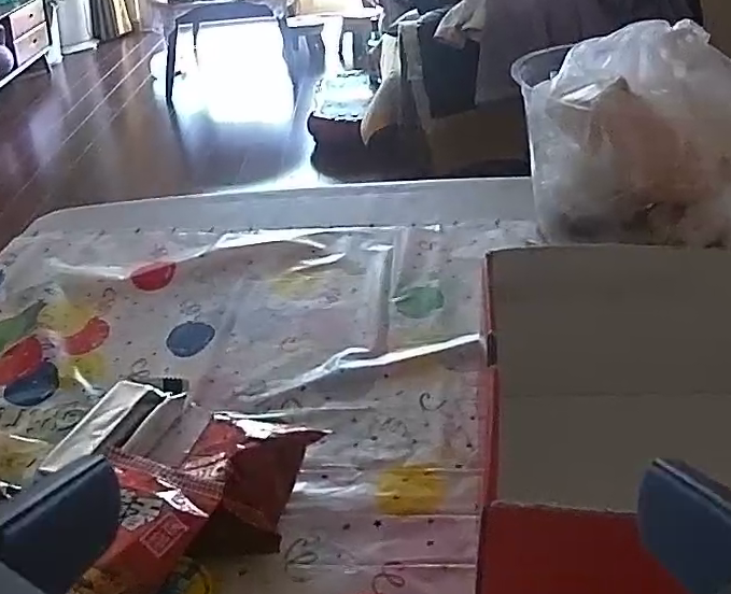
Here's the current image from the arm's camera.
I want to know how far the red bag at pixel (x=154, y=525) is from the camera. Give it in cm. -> 37.1
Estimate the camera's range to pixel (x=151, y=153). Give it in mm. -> 3152
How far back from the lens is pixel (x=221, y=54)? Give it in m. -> 3.925
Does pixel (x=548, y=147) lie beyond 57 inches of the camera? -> No
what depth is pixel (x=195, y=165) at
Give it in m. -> 3.011
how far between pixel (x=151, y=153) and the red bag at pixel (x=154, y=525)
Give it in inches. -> 116.8
